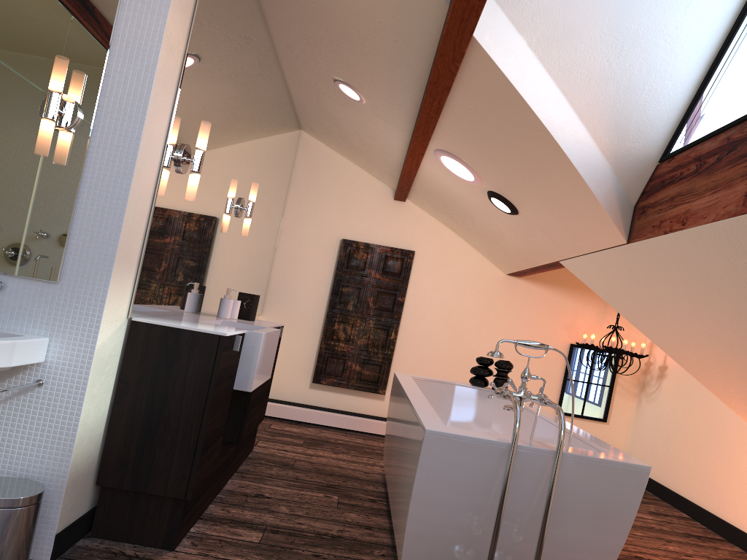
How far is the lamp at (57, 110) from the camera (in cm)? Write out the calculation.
Edge pixels: (67, 57), (38, 155)
Actual size ≈ 33.9 cm
Size in pixels = √((67 − 38)² + (155 − 57)²) = 102 px
Focal length ≈ 650 px
Depth = focal length × actual size ÷ size in pixels = 650 × 33.9 ÷ 102 = 216.0 cm
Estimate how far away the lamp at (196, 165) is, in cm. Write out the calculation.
Edge pixels: (203, 120), (186, 200)
Actual size ≈ 33.4 cm
Size in pixels = √((203 − 186)² + (200 − 120)²) = 82 px
Depth = focal length × actual size ÷ size in pixels = 650 × 33.4 ÷ 82 = 264.8 cm
